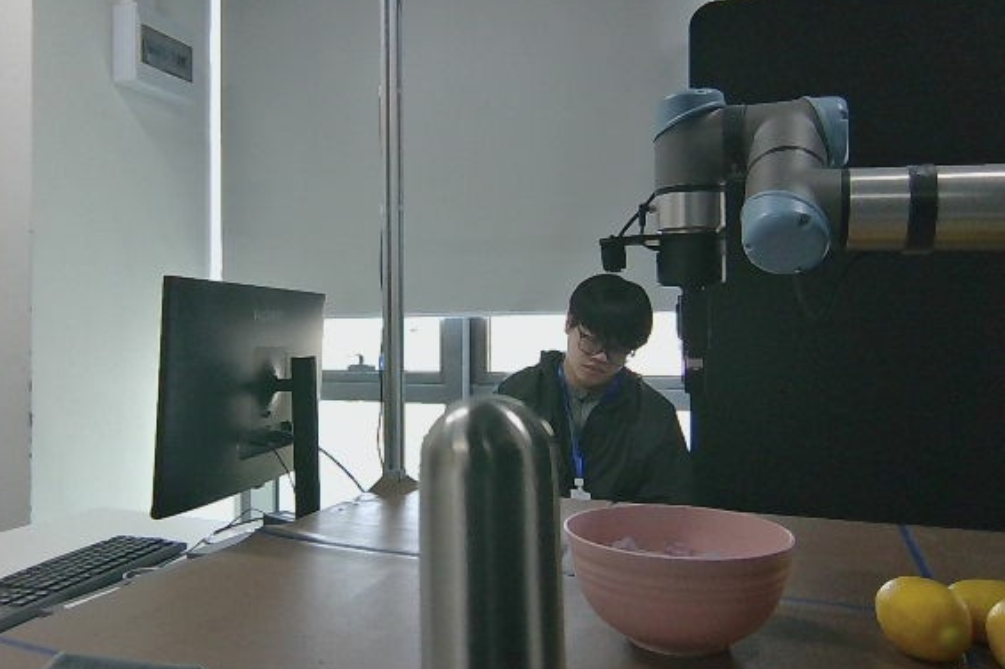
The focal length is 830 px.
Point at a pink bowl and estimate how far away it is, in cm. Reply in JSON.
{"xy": [691, 579], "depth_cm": 63.8}
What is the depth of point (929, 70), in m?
2.021
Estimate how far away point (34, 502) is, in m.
2.287
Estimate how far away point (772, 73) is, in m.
2.161
